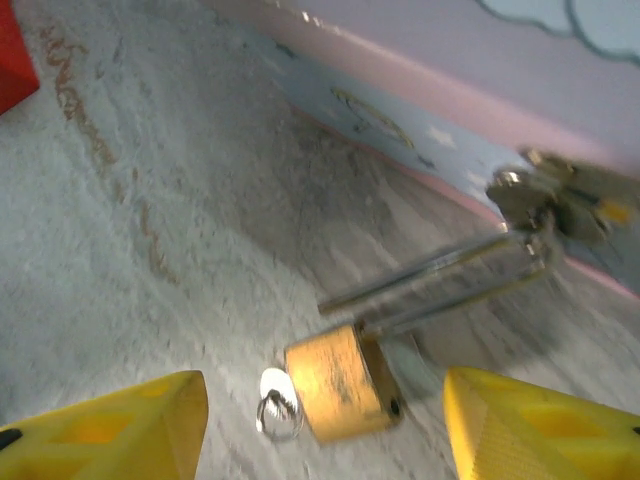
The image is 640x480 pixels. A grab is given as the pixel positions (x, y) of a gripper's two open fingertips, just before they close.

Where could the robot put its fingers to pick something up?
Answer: [[275, 404], [420, 347]]

